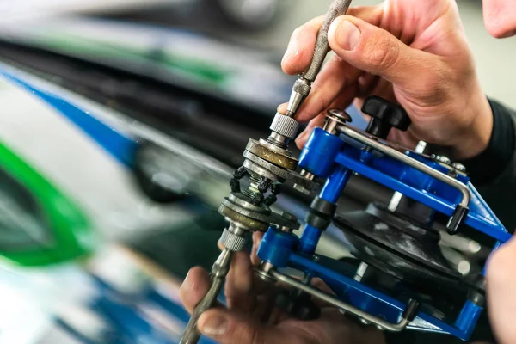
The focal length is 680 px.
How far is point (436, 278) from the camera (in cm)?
37.0
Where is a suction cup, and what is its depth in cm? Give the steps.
Position in the image: (397, 246)
Edge pixels: (340, 216), (462, 283)
Size in the image = sqrt((462 - 340)**2 + (283 - 216)**2) = 139 px
Physical size ~ 7.6 cm
Distance from the camera = focal length * physical size / size in the image = 680 * 7.6 / 139 = 37.2 cm
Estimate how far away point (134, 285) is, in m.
0.287
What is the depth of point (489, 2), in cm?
33.5
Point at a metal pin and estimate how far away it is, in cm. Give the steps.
Position in the image: (397, 193)
Edge pixels: (390, 210), (424, 141)
Size in the image = sqrt((424 - 390)**2 + (210 - 141)**2) = 77 px
Physical size ~ 4.3 cm
Distance from the camera = focal length * physical size / size in the image = 680 * 4.3 / 77 = 38.0 cm
